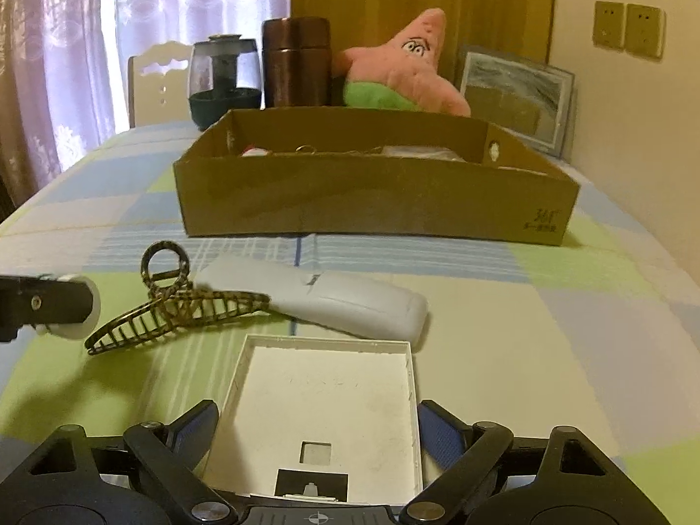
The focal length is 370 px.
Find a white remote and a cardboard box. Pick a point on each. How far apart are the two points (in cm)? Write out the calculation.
White remote: at (344, 302), depth ≈ 19.8 cm
Cardboard box: at (508, 193), depth ≈ 25.2 cm
Gap across the image ≈ 16.3 cm
Depth gap = 25.2 − 19.8 = 5.4 cm
Straight-line distance = √(gap across the image² + depth gap²) = √(16.3² + 5.4²) = 17.2 cm
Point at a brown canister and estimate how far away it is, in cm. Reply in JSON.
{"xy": [295, 44], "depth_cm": 43.9}
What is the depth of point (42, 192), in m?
0.38
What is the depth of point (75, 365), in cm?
17.8
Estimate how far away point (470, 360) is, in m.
0.19
